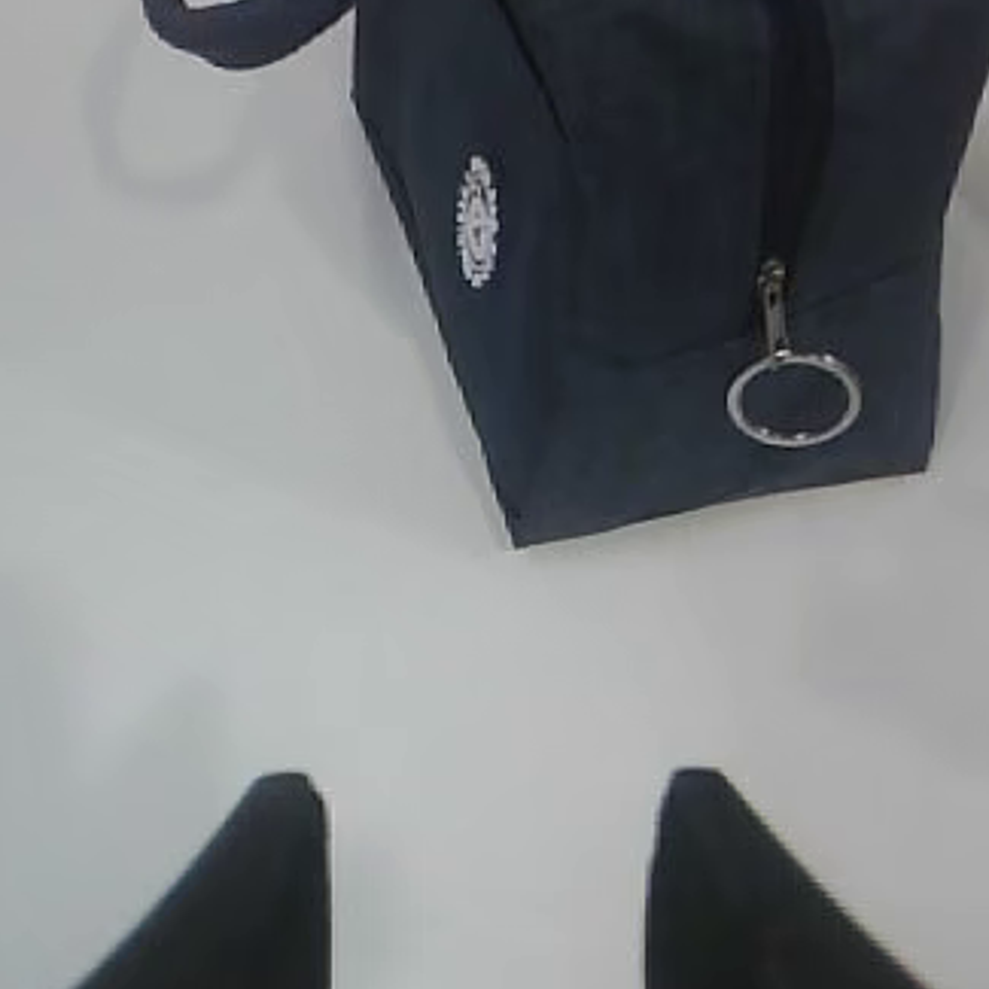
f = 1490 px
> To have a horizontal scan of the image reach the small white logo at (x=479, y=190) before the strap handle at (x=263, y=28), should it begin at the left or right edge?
right
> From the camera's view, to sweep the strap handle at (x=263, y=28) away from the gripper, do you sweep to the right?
no
